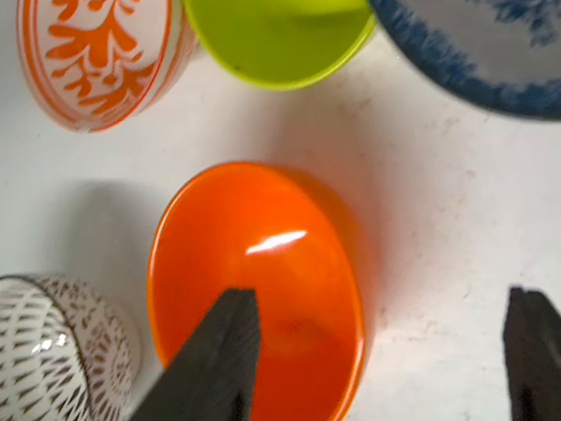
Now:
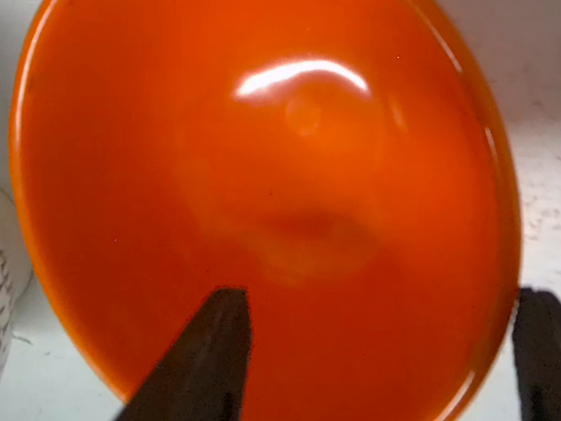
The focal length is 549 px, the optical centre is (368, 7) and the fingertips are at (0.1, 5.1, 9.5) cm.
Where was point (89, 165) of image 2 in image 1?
[182, 287]
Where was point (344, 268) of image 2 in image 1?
[313, 352]
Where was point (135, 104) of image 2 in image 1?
[207, 255]
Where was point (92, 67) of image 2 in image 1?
[189, 237]
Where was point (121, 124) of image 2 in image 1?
[199, 265]
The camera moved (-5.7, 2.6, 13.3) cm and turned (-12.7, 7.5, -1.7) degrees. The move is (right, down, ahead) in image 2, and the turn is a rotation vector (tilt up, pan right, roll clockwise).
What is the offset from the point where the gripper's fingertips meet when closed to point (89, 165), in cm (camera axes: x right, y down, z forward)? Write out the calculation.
Same point in image 1: (182, 287)
Lens distortion: small
Without the rotation = (182, 287) rotated by (12.7, -7.5, 1.7) degrees = (111, 151)
Shift in x = 111 - 89 = 22 px
Pixels from centre = 111 - 368 = -257 px
Depth = (focal length × move right - pixels from centre × move ahead) / shift = (549 × (-5.7) - (-257) × 13.3) / 22 = (-3129.3 - (-3418.1)) / 22 = 288.8 / 22 = 13.1 cm
Right of the camera ≈ -6.7 cm
Down from the camera ≈ 3.5 cm
From the fingertips = (right, down, depth) - fingertips = (-6.7, 3.5, 13.1) - (0.1, 5.1, 9.5) = (-6.8, -1.6, 3.6) cm
Would the fingertips close on that exact spot? no
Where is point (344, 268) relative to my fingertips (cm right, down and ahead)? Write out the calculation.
Same point in image 1: (313, 352)
Lens distortion: small
Without the rotation = (313, 352) rotated by (12.7, -7.5, 1.7) degrees = (241, 203)
Shift in x = 241 - 344 = -103 px
Pixels from centre = 241 - 368 = -127 px
Depth = (focal length × move right - pixels from centre × move ahead) / shift = (549 × (-5.7) - (-127) × 13.3) / (-103) = (-3129.3 - (-1689.1)) / (-103) = -1440.2 / (-103) = 14.0 cm
Right of the camera ≈ -0.6 cm
Down from the camera ≈ 6.2 cm
From the fingertips = (right, down, depth) - fingertips = (-0.6, 6.2, 14.0) - (0.1, 5.1, 9.5) = (-0.7, 1.1, 4.5) cm
Would the fingertips close on that exact spot? no
